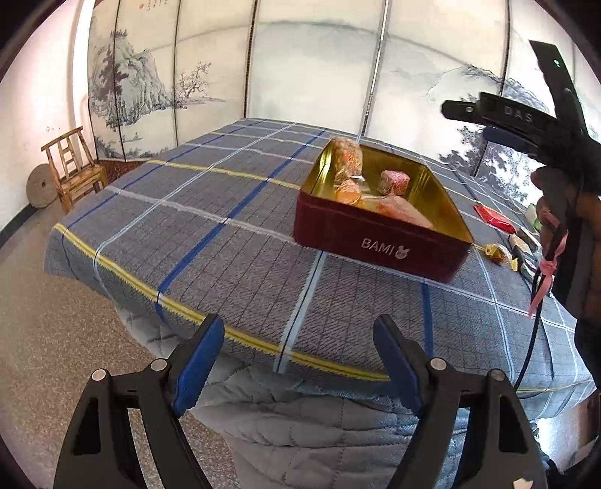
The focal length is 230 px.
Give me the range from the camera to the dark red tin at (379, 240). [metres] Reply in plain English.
The range from the camera to the dark red tin at (379, 240) is 0.194 metres.

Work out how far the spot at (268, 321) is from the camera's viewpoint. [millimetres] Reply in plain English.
The distance from the camera to the spot at (268, 321) is 153 millimetres.

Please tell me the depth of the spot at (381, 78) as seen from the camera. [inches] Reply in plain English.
Looking through the camera, the spot at (381, 78) is about 24.2 inches away.

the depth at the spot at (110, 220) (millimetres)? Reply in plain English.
The distance between the lens and the spot at (110, 220) is 211 millimetres.

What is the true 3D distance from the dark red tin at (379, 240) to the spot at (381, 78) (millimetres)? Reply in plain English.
Going straight from the dark red tin at (379, 240) to the spot at (381, 78) covers 790 millimetres.

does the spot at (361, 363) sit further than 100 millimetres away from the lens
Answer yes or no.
yes

